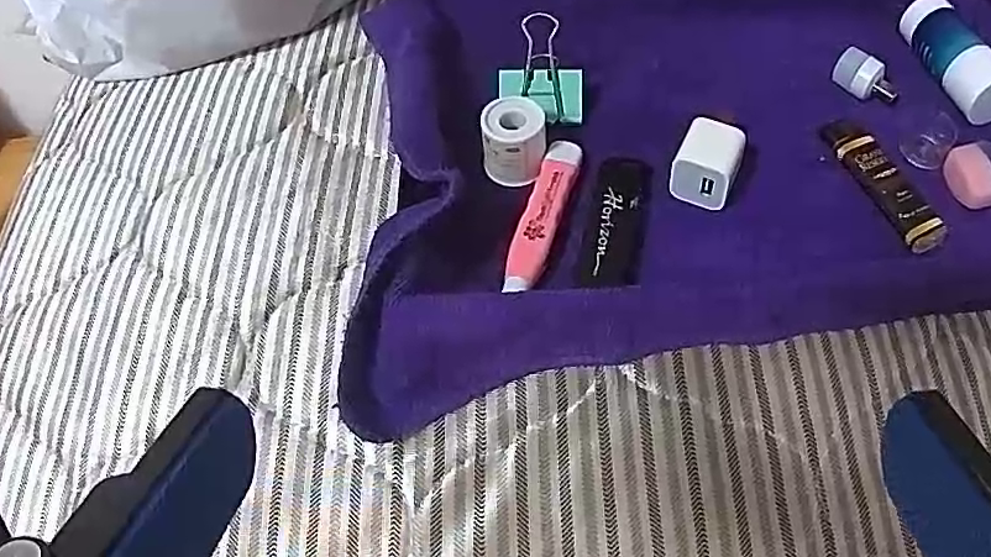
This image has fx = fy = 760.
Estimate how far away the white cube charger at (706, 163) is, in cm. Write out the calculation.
Physical size: about 3.9 cm
Opposite edges: (691, 204), (722, 122)
Size in pixels = sqrt((722 - 691)^2 + (204 - 122)^2) = 88 px
Depth = focal length * physical size / size in pixels = 760 * 3.9 / 88 = 33.7 cm
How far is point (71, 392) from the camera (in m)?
0.278
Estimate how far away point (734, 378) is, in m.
0.288
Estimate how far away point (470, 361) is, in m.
0.274
